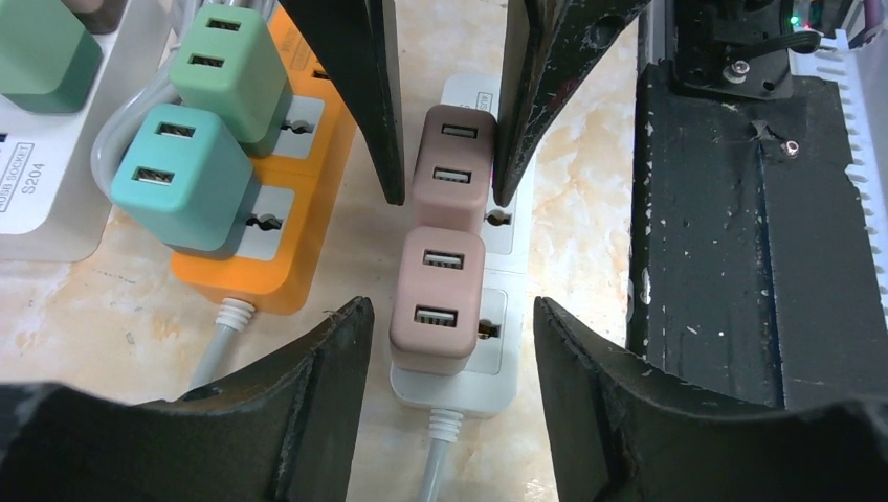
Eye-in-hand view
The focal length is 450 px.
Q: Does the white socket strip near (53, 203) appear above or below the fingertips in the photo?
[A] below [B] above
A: B
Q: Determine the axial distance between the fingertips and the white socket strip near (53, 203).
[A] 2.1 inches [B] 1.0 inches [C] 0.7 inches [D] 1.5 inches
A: A
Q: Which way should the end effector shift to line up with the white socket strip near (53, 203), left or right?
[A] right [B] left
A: B
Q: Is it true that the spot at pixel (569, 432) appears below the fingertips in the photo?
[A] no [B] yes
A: B
